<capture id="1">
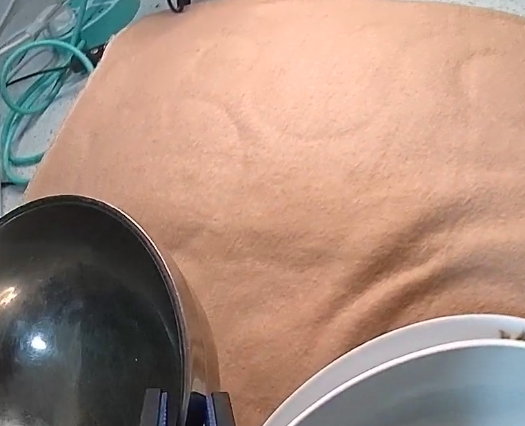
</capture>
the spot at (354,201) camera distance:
20 cm
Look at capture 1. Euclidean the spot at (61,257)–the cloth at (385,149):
16 cm
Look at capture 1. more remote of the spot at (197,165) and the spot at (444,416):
The spot at (197,165)
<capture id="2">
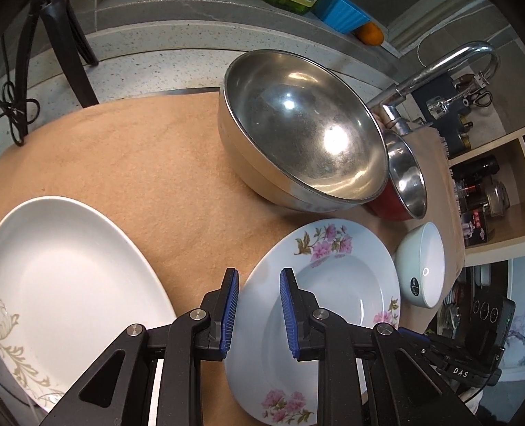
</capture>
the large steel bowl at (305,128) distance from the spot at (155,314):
19 cm
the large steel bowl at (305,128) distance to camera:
18 cm
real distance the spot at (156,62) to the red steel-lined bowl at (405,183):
37 cm
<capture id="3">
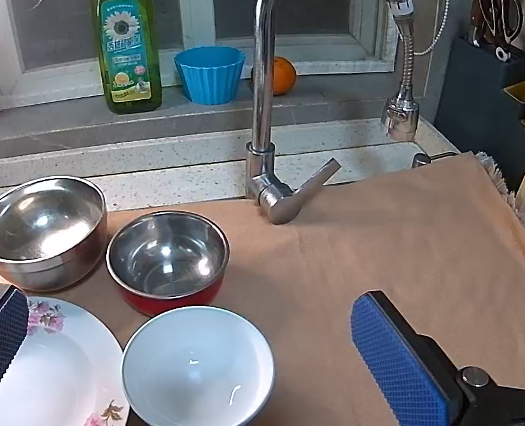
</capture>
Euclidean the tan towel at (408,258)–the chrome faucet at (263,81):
26 cm
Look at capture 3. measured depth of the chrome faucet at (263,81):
41 cm
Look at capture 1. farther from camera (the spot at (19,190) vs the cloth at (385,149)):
The spot at (19,190)
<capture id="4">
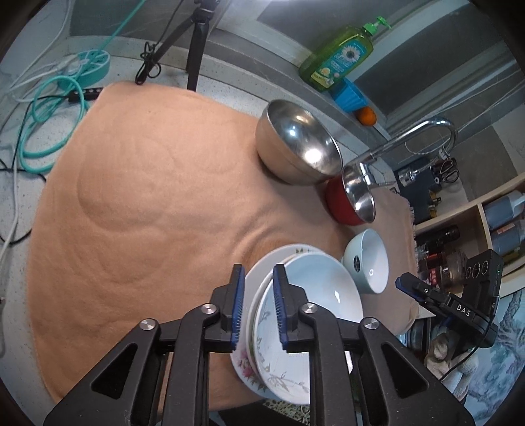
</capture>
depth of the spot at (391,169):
67 cm
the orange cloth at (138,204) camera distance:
18 cm
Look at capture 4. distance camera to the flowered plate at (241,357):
16 cm
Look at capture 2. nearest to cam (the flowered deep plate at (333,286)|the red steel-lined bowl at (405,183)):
The flowered deep plate
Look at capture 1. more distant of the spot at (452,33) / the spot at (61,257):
The spot at (452,33)
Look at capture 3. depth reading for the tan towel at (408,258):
44 cm
